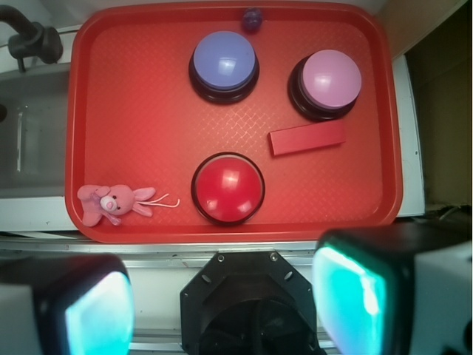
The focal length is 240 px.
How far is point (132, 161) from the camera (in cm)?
30.3
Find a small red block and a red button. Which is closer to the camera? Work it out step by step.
Small red block: pixel (307, 138), depth ≈ 29.1 cm
Red button: pixel (227, 185), depth ≈ 26.3 cm
Depths: 26.3 < 29.1
Closer: red button
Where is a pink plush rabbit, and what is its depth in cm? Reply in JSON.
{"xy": [111, 202], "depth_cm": 26.8}
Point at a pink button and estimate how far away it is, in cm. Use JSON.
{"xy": [329, 79], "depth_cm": 27.6}
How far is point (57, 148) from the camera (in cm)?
30.3
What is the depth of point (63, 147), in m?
0.30
